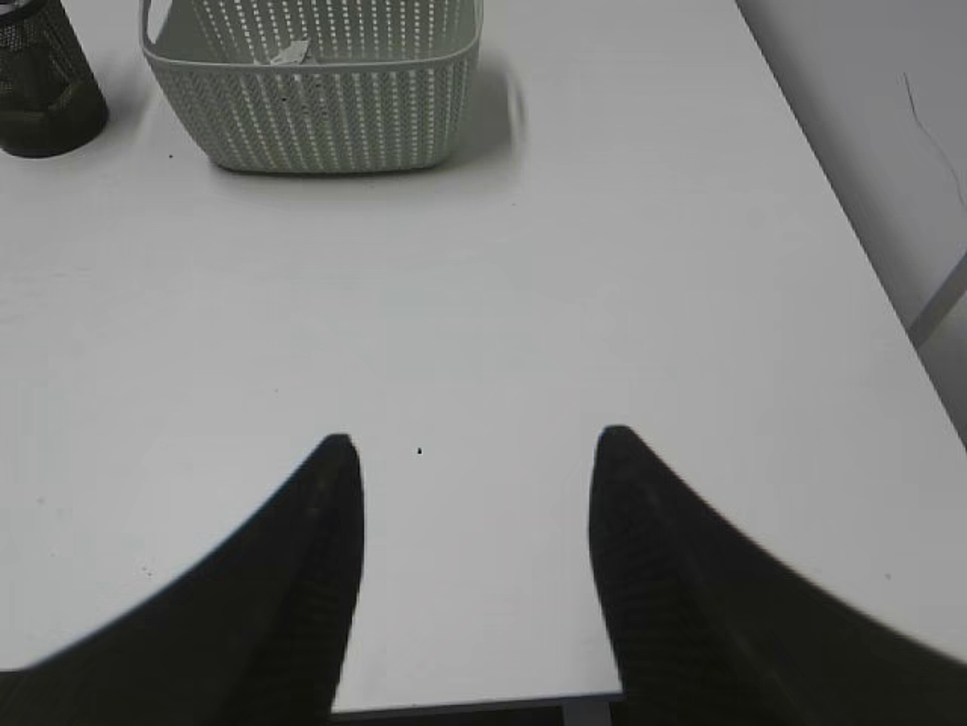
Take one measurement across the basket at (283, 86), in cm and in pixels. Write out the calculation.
True size ≈ 18.2 cm
Edge pixels: (162, 86), (470, 86)
Size in the image = 470 - 162 = 308 px
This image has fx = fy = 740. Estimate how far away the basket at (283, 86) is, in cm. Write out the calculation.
Depth = focal length × true size / size in the image = 740 × 18.2 / 308 = 43.7 cm
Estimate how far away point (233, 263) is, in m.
0.448
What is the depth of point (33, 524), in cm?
34.7
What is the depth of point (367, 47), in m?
0.561
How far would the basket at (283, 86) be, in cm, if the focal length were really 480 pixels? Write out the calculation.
Depth = focal length × true size / size in the image = 480 × 18.2 / 308 = 28.4 cm
